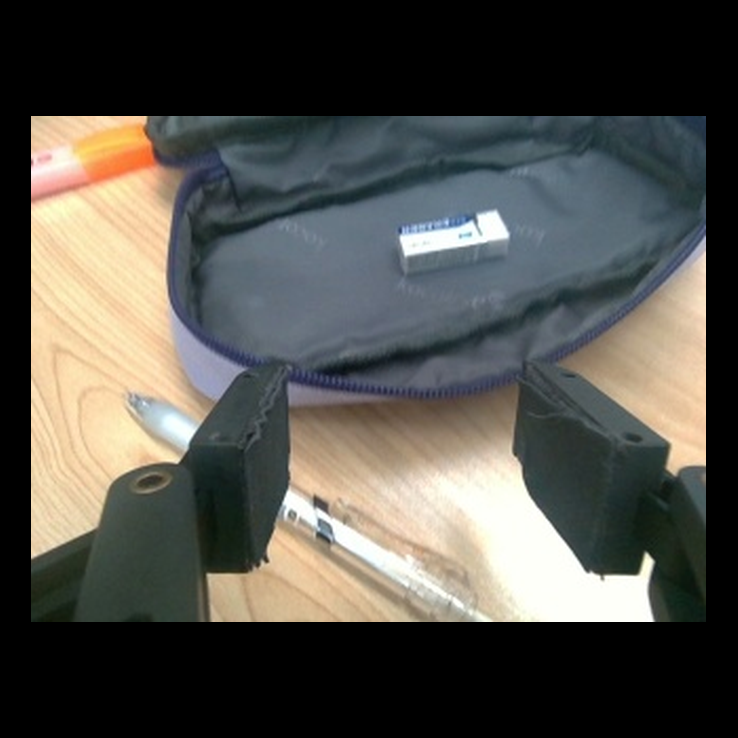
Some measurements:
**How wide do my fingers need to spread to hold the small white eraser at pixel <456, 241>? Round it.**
Somewhere near 0.02 metres.

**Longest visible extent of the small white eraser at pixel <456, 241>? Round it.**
Roughly 0.04 metres.

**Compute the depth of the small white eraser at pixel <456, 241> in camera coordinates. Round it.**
0.18 metres.

